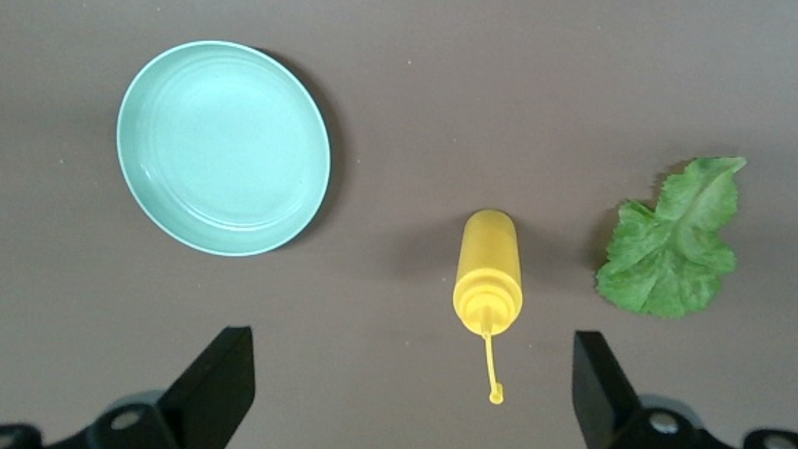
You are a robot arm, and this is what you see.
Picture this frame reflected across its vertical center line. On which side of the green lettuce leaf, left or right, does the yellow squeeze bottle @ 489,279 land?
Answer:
right
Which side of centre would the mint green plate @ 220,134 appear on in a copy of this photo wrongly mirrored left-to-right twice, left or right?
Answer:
left
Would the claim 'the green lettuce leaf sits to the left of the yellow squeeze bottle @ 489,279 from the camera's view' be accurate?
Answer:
no
